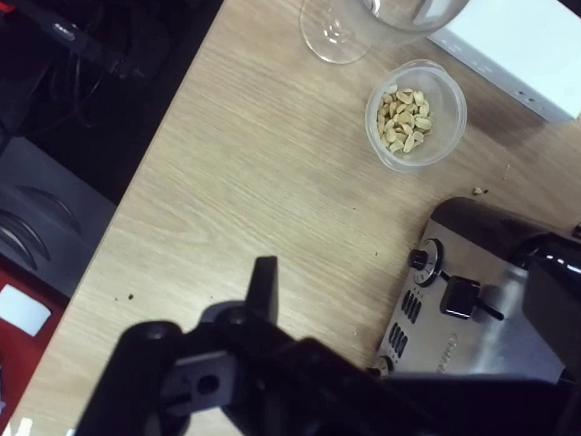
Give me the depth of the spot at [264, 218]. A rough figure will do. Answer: 49 cm
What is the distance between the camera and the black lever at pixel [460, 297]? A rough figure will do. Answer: 37 cm
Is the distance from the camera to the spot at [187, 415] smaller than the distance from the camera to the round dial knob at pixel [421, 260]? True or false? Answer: true
